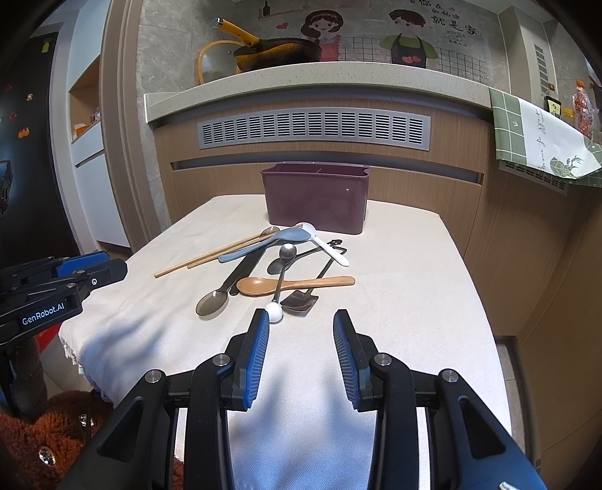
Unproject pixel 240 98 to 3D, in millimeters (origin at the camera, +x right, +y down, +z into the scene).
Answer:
(-145, -392, 468)

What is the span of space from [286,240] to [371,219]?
7.06 inches

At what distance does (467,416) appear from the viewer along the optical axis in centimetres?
4.6

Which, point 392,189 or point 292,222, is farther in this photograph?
point 392,189

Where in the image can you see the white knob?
(274,313)

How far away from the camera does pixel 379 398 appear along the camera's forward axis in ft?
0.209

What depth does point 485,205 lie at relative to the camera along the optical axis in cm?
41.9

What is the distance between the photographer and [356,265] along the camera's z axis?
1.042 feet

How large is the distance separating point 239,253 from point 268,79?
1.290 ft

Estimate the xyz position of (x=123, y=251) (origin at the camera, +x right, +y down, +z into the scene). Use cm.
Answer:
(-129.1, -2.8, 135.2)

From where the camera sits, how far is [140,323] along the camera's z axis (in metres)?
0.232

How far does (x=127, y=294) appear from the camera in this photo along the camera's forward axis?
0.278 m

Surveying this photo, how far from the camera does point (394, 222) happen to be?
428mm

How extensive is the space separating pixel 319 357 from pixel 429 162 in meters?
0.471

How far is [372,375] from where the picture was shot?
2.89 inches

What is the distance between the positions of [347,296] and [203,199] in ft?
1.871

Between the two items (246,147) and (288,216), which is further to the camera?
(246,147)

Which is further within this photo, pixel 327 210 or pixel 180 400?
pixel 327 210

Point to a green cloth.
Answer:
(534, 143)
